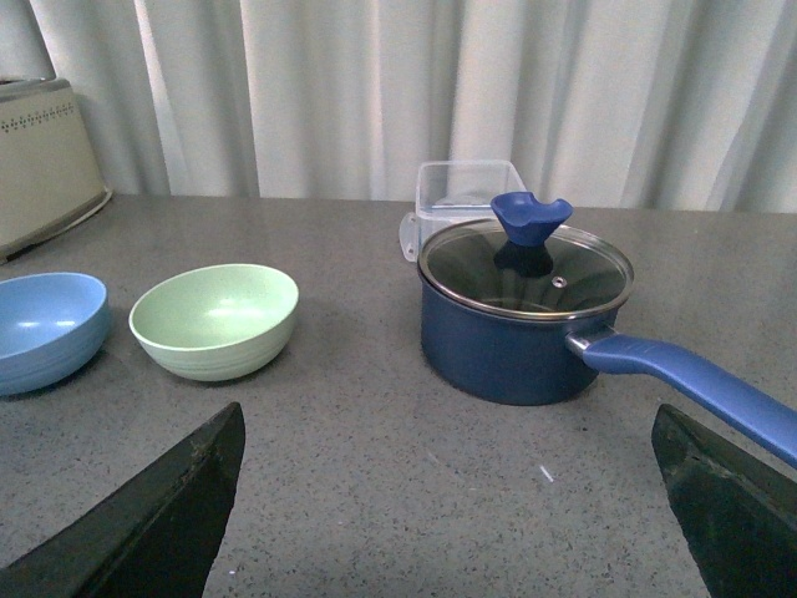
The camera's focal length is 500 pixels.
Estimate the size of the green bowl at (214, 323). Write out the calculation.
True size ≈ 12.7 cm
Edge pixels: (128, 322), (294, 322)
Size in the image = 294 - 128 = 166 px
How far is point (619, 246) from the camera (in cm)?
63.5
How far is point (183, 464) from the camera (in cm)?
7.9
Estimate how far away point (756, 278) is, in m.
0.56
